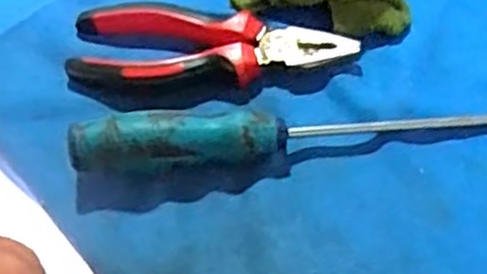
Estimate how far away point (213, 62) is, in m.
0.419
